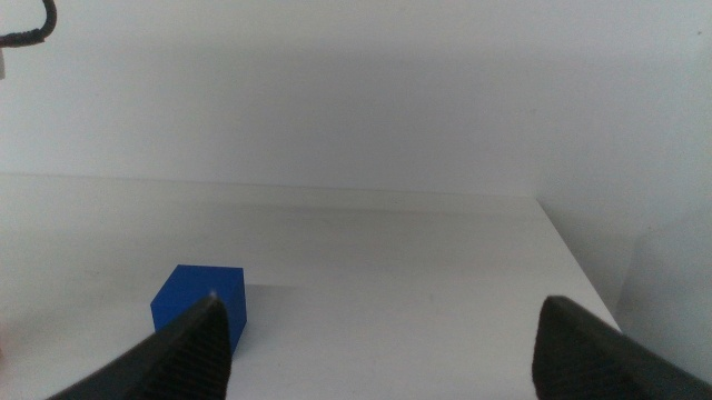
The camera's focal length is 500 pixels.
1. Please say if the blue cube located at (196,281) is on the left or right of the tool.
Left
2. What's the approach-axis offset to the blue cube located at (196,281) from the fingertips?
About 8.9 in
